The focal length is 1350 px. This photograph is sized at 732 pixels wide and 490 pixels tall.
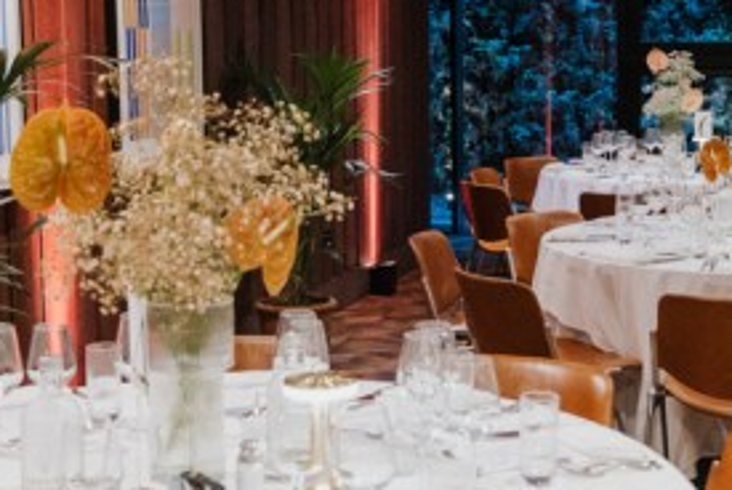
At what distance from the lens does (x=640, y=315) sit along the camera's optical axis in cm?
470

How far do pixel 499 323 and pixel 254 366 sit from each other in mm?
1234

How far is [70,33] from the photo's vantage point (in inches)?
231

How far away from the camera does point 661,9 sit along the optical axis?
11.1 meters

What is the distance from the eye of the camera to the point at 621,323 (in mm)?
4810

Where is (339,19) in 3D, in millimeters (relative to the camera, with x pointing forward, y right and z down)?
(8971, -172, -1489)

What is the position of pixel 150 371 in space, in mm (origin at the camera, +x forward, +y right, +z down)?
(2323, -357, 211)

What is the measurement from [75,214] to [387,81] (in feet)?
24.8

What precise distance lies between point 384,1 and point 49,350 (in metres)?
7.30

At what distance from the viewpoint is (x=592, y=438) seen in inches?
104

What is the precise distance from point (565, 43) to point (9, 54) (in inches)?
267

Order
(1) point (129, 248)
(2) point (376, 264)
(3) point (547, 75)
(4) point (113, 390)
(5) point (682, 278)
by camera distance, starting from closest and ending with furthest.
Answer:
(1) point (129, 248) < (4) point (113, 390) < (5) point (682, 278) < (2) point (376, 264) < (3) point (547, 75)

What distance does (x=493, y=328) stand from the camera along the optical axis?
4625mm

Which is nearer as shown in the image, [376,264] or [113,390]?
[113,390]

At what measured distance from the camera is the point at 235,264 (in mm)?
2286

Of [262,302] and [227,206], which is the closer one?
[227,206]

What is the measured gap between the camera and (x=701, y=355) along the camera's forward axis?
13.7 ft

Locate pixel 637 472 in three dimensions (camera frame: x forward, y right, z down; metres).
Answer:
(2.41, 0.49, 0.41)

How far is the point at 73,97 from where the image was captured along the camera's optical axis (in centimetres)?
591

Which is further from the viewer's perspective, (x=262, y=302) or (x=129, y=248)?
(x=262, y=302)

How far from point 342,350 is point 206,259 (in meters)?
5.33

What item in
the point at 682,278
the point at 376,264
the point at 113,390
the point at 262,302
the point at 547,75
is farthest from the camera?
the point at 547,75

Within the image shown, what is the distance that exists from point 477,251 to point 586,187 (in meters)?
1.63
